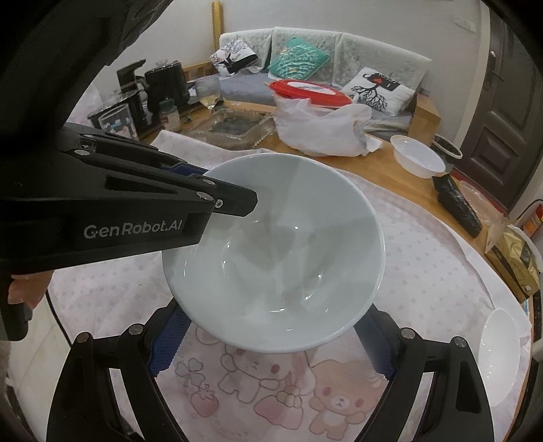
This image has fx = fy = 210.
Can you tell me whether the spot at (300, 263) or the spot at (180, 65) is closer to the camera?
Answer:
the spot at (300, 263)
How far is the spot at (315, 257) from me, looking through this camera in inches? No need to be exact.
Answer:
6 in
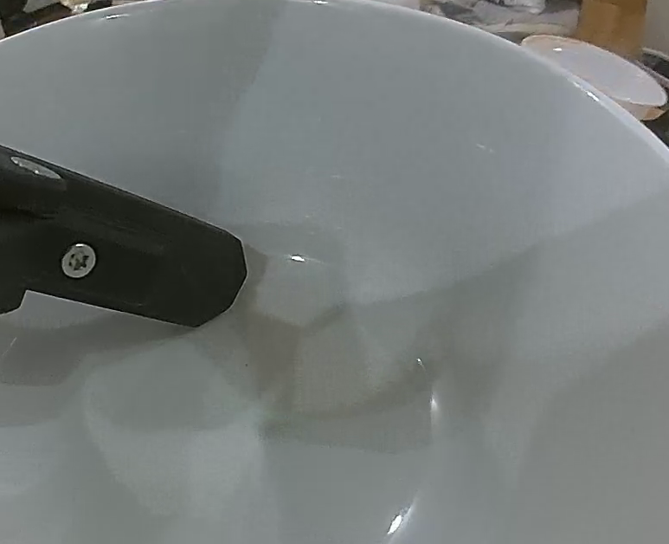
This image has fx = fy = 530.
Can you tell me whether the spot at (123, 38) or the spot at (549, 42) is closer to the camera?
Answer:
the spot at (123, 38)
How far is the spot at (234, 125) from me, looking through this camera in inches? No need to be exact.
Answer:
4 in
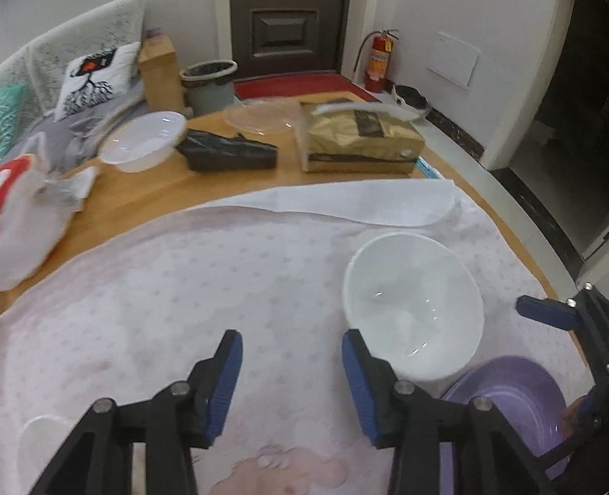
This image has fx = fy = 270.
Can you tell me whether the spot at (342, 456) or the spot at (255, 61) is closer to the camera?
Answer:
the spot at (342, 456)
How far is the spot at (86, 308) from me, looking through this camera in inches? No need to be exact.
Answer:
8 in
